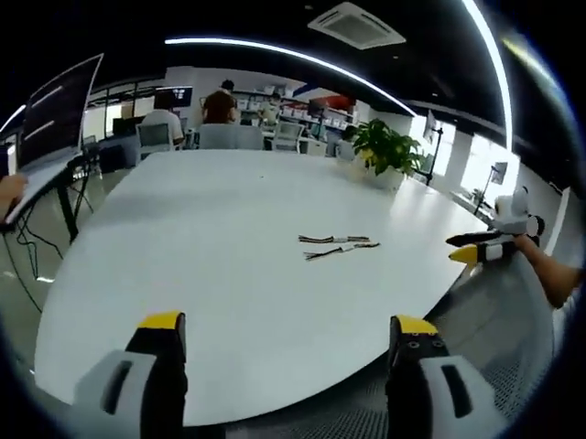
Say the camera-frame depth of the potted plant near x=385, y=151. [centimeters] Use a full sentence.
The potted plant near x=385, y=151 is at a depth of 73.7 cm.

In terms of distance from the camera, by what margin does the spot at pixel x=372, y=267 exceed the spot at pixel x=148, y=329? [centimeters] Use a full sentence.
Relative to the camera, the spot at pixel x=372, y=267 is deeper than the spot at pixel x=148, y=329 by 23.8 cm.

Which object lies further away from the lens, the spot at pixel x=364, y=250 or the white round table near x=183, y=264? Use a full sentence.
Of the spot at pixel x=364, y=250 and the white round table near x=183, y=264, the more distant from the viewpoint is the spot at pixel x=364, y=250.

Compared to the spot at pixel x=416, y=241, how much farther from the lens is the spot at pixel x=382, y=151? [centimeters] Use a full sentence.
The depth of the spot at pixel x=382, y=151 minus the depth of the spot at pixel x=416, y=241 comes out to 31.8 cm.

